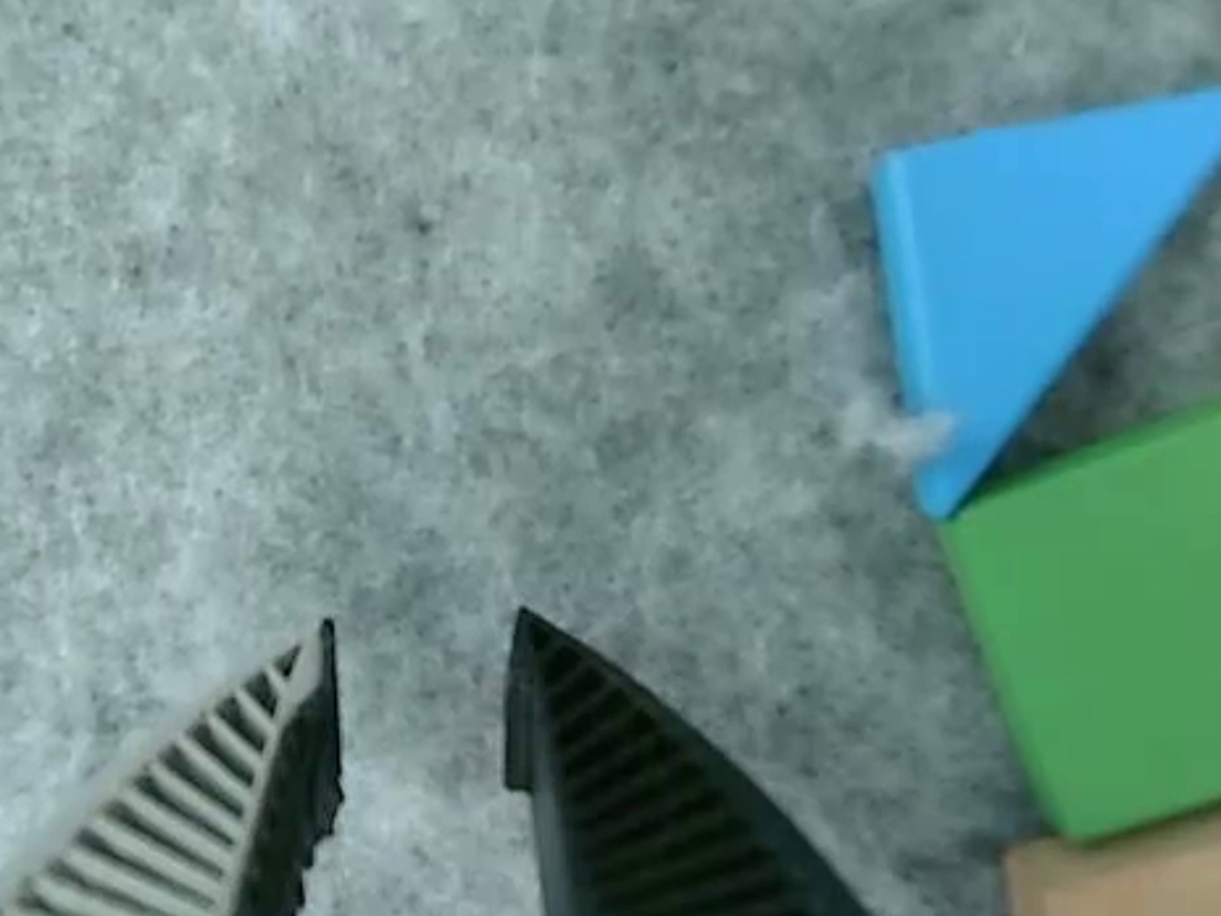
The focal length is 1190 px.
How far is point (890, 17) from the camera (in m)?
0.114
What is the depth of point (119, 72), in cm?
12.1
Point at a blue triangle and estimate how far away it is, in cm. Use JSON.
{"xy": [1027, 261], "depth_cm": 10.7}
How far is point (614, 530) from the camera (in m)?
0.125
